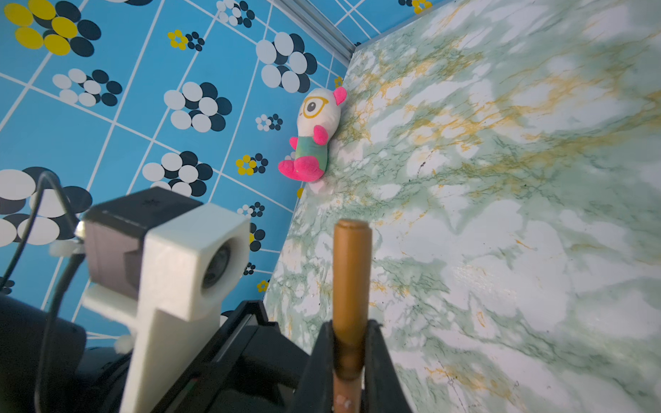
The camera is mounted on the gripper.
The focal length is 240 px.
Prompt: Pick the farther one: the spot at x=503, y=209 or the spot at x=104, y=102.
Response: the spot at x=104, y=102

Prompt: Which is closest to the camera between the spot at x=387, y=41 and the spot at x=416, y=324?
Response: the spot at x=416, y=324

Prompt: Is the spot at x=599, y=169 in excess of 11 centimetres from the lens?
Response: yes

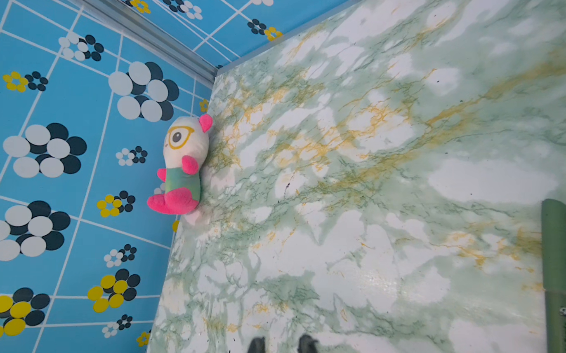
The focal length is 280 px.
Prompt: Pick the farther one: the spot at x=6, y=337 or the spot at x=301, y=238.
Response: the spot at x=6, y=337

Prompt: Which is closest to the camera between the spot at x=260, y=202 and the spot at x=555, y=286?
Response: the spot at x=555, y=286

Prompt: Is the spot at x=345, y=46 in excess of 81 centimetres from the lens?
Response: no

